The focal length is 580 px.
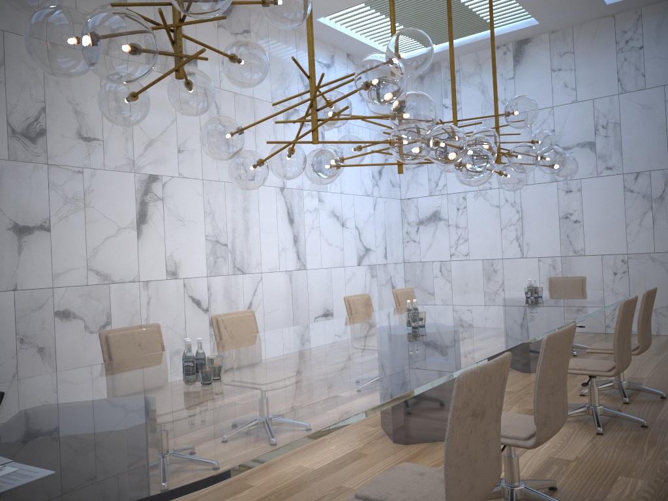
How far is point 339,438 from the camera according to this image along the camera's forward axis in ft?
14.9

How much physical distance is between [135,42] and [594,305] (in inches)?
192

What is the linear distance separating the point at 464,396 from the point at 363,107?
355 inches

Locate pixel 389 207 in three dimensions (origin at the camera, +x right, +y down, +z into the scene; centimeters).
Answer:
(107, -82, 1108)

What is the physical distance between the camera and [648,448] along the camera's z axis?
3.98 metres

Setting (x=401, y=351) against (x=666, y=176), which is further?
(x=666, y=176)

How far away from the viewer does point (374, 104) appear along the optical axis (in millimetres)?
3175

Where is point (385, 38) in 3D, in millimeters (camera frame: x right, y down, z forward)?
(922, -3764, 10286)

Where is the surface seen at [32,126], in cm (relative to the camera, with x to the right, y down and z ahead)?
(-299, -123, 574)

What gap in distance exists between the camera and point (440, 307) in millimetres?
6106

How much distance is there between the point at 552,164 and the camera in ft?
18.5

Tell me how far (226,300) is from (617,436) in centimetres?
494

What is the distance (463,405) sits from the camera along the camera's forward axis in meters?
2.05

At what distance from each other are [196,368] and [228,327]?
1970 mm

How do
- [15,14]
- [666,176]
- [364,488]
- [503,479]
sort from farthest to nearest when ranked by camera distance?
[666,176], [15,14], [503,479], [364,488]

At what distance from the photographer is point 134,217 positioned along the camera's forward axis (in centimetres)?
662

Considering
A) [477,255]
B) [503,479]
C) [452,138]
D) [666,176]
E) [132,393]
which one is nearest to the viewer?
[132,393]

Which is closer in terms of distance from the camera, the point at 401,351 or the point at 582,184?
the point at 401,351

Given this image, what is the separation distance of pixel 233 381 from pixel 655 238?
8050 millimetres

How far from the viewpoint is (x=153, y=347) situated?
420 centimetres

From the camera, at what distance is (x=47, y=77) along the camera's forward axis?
5.88m

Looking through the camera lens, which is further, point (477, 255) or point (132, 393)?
point (477, 255)

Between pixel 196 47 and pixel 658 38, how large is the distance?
268 inches
